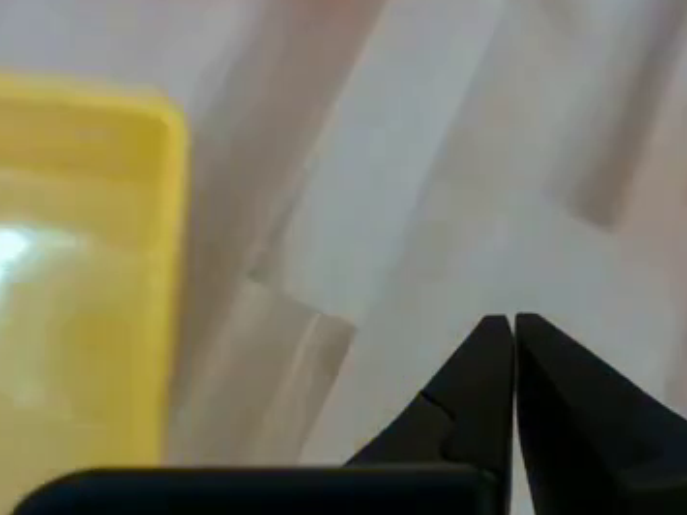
Is the spot at pixel x=20, y=454 located more distant from the camera compared to the spot at pixel x=473, y=88? Write 1 for yes and 0 for no. 0
The spot at pixel x=126, y=332 nearer to the lens than the spot at pixel x=618, y=24? Write 1 for yes and 0 for no. 1
I'm wondering how far the spot at pixel x=20, y=454 is from the spot at pixel x=95, y=287. approx. 5.5 centimetres
What depth does the camera see the spot at pixel x=89, y=231 at? approx. 22.2 centimetres
If I drew a straight line from the spot at pixel x=126, y=332 to the spot at pixel x=93, y=57, how long would it be? approx. 9.3 centimetres
